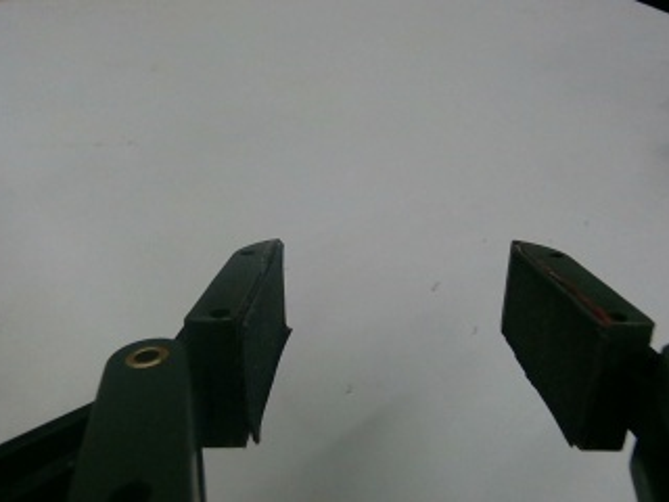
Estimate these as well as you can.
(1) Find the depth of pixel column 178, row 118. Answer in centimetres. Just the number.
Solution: 22.8
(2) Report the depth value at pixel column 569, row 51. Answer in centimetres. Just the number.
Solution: 31.9
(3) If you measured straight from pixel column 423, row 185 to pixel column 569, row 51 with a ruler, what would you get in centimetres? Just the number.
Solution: 20.4
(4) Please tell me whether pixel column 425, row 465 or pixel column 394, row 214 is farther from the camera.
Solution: pixel column 394, row 214
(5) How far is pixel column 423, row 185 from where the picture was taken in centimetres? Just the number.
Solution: 20.8
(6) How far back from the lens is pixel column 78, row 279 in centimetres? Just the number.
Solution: 16.1
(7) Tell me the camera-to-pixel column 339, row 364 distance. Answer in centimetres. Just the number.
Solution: 14.7
